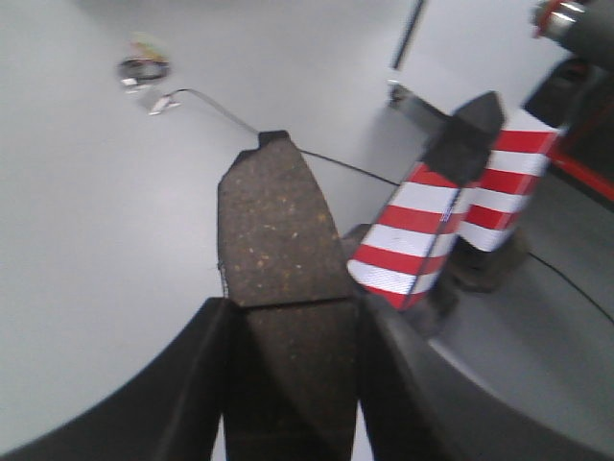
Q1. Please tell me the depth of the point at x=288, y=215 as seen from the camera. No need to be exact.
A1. Close to 0.15 meters.

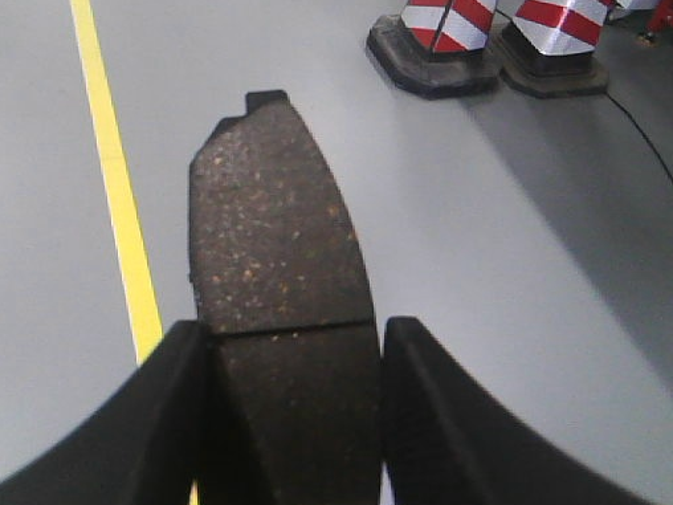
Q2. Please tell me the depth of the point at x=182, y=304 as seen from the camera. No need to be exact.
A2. Close to 1.30 meters.

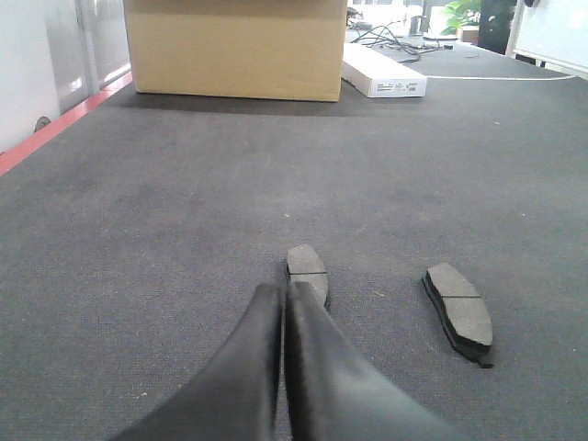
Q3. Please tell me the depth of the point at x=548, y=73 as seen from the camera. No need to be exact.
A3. Close to 1.43 meters.

